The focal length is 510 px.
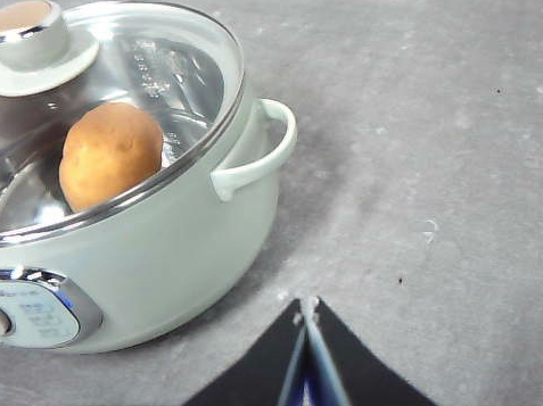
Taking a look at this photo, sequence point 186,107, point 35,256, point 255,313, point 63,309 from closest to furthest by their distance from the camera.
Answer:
1. point 35,256
2. point 63,309
3. point 255,313
4. point 186,107

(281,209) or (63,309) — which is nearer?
(63,309)

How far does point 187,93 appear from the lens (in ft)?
1.329

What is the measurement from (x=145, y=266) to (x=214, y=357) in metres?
0.094

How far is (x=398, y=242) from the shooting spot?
385mm

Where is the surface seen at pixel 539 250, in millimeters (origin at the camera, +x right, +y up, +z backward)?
(192, -34, -357)

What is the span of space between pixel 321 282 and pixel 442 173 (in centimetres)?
14.4

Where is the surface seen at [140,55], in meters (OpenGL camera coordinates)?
(-0.099, 0.113, -0.404)

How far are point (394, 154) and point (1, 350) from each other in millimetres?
345

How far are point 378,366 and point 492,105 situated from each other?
0.437m

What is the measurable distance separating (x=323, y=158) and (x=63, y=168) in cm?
21.5

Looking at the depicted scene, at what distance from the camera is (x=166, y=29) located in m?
0.391

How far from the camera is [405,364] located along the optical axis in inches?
12.65

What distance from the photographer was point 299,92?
1.759ft

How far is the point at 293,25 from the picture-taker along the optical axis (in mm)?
629

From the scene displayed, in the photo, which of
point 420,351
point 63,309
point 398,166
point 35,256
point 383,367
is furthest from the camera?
point 398,166

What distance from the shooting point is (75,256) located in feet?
0.902

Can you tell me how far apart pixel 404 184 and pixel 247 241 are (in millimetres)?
153

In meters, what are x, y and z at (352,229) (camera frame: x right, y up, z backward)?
(0.064, -0.021, -0.403)

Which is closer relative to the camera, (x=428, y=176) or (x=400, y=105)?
(x=428, y=176)

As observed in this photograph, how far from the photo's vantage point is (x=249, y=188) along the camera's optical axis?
33.0 centimetres

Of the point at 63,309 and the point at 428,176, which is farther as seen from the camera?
the point at 428,176

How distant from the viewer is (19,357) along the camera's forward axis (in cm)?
37.9
